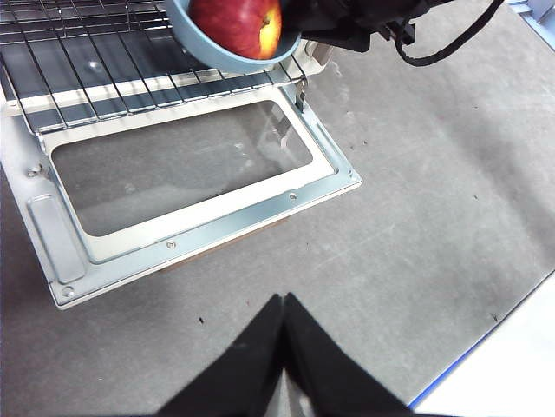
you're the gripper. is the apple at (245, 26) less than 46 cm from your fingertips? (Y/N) Y
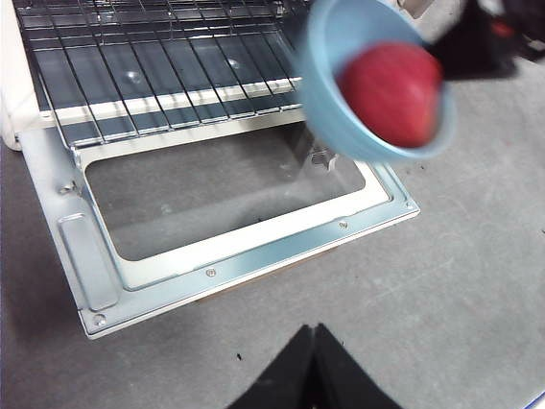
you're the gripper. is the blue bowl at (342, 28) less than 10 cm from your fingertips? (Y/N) N
